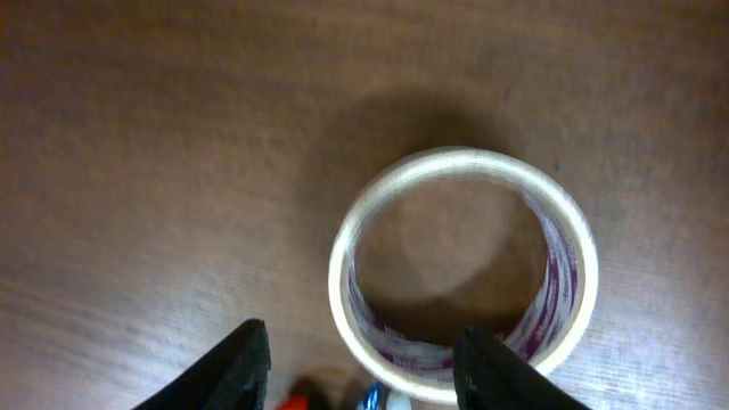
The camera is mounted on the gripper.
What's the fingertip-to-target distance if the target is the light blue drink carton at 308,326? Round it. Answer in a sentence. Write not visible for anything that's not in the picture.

not visible

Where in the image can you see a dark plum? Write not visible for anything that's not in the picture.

not visible

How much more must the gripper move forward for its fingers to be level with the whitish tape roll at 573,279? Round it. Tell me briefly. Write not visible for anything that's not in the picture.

Roughly 3 centimeters.

